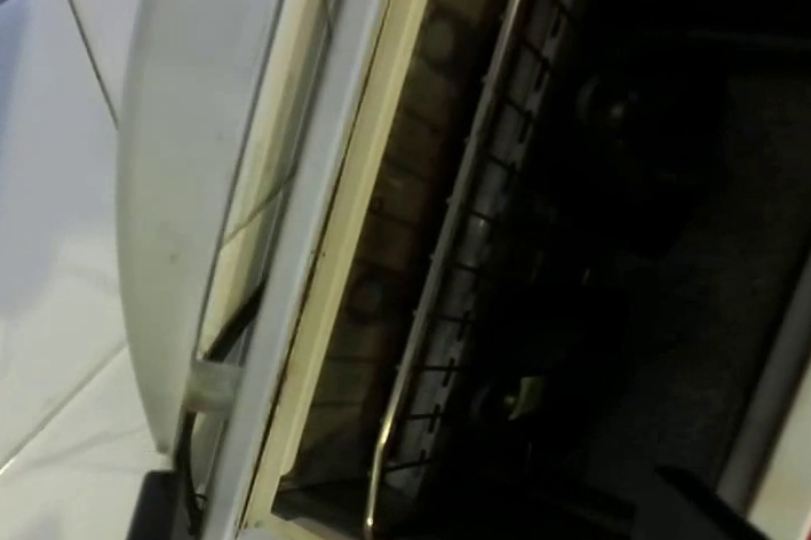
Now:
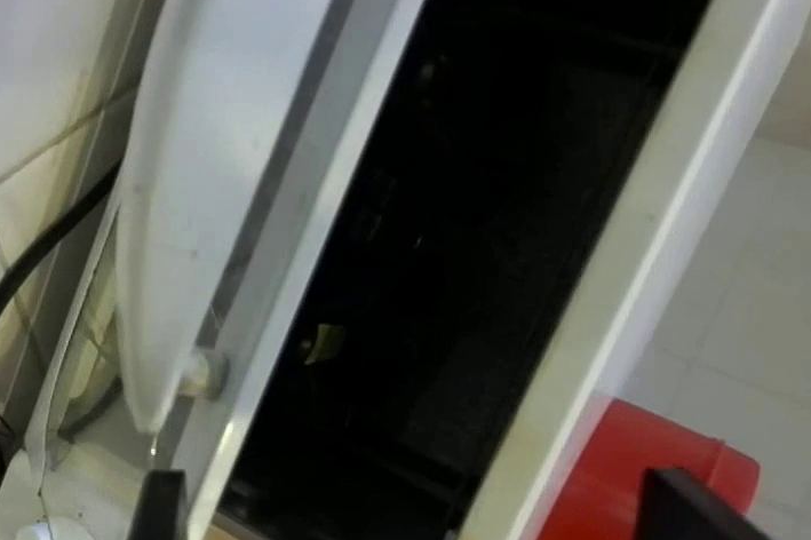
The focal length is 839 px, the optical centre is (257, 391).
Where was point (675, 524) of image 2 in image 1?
on the gripper
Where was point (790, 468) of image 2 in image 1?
out of view
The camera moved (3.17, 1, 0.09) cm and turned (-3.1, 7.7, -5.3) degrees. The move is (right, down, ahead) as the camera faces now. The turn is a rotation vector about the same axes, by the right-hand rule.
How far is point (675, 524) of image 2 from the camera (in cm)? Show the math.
Same point in image 1: it moves with the camera, so can't triangulate
Estimated depth: about 14.4 cm
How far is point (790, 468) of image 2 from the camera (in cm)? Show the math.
Same point in image 1: out of view, so can't triangulate
Estimated depth: about 74.5 cm
